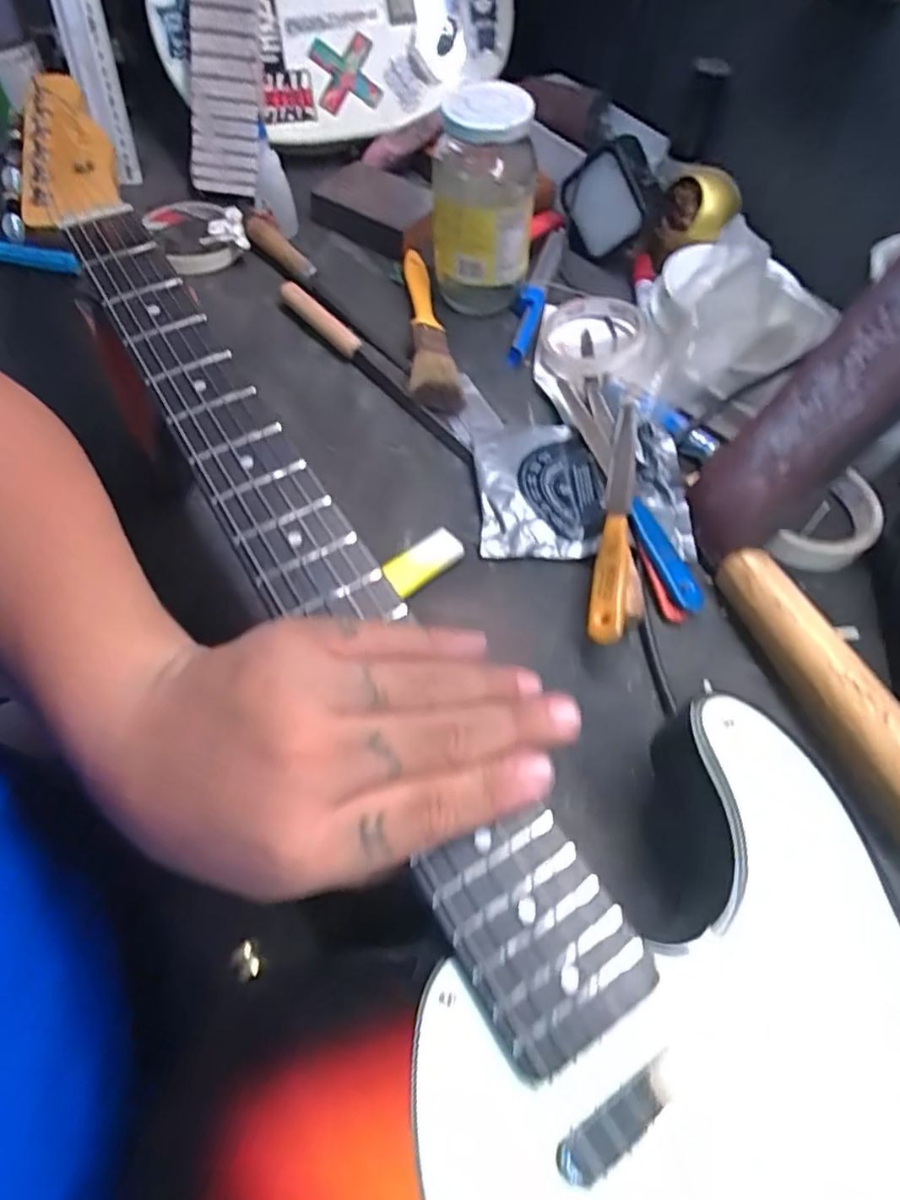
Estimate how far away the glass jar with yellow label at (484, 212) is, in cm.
48.8
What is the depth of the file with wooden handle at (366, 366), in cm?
48.0
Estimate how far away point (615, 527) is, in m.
0.396
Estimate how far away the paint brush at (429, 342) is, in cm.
50.7
